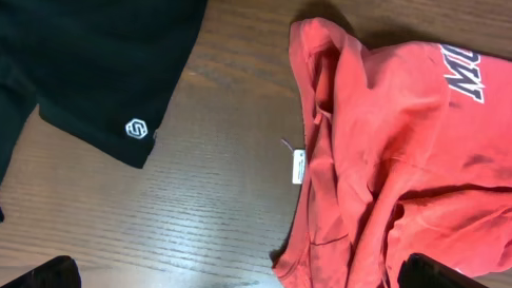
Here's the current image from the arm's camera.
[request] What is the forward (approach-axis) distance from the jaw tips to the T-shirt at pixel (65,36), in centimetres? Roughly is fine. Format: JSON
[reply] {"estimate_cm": 23}
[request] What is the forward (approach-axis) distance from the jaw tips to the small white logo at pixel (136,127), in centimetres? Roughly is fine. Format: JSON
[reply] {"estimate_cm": 21}
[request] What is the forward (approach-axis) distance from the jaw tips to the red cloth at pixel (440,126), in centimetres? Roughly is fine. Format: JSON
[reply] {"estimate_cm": 21}
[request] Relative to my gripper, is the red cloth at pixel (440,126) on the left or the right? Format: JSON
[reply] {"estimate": "right"}
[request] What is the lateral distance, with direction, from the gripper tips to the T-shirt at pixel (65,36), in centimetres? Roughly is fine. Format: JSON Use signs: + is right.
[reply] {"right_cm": -15}
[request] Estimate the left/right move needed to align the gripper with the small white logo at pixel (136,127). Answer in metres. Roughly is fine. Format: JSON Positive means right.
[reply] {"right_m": -0.09}
